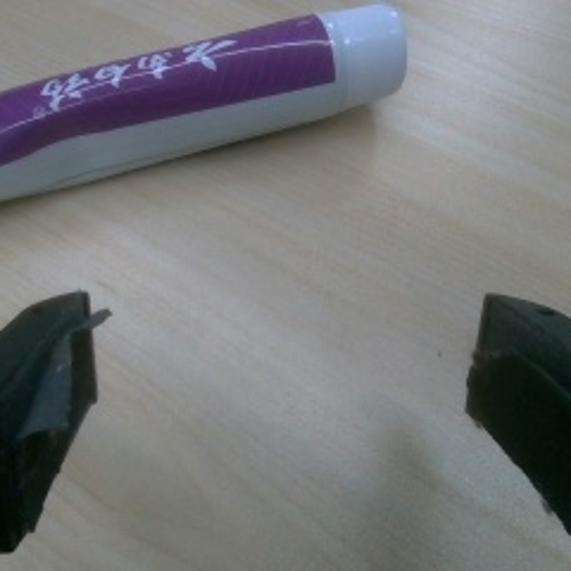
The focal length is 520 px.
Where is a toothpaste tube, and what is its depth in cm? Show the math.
Pixel: (110, 117)
Edge pixels: (50, 79), (76, 181)
Apparent span = sqrt((76 - 50)^2 + (181 - 79)^2) = 105 px
Real span ≈ 2.8 cm
Distance = focal length * real span / apparent span = 520 * 2.8 / 105 = 13.9 cm
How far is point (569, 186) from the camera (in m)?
0.159
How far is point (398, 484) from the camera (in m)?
0.121
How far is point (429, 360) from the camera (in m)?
0.135
